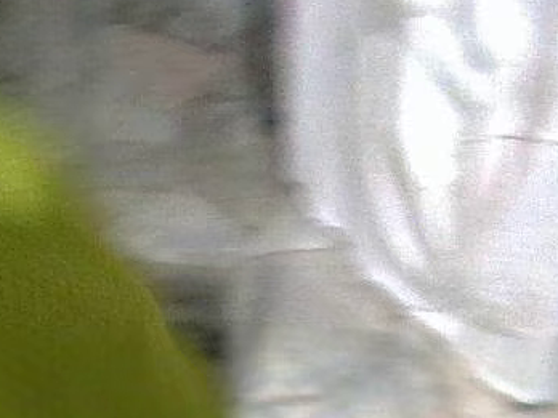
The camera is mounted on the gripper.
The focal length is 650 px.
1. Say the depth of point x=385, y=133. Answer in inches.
25.2 inches
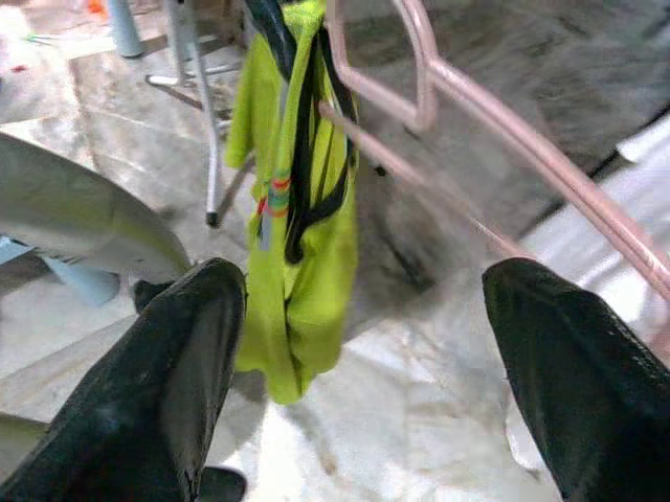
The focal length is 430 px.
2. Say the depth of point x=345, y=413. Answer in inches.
34.8 inches
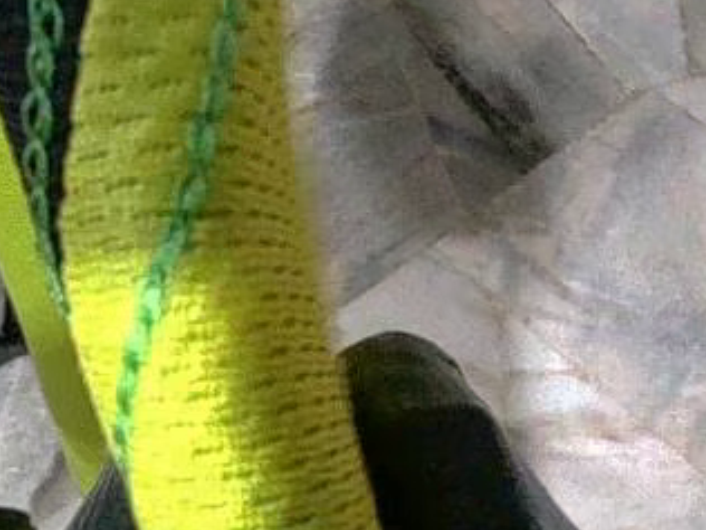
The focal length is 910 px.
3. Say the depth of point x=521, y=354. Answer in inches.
35.0 inches
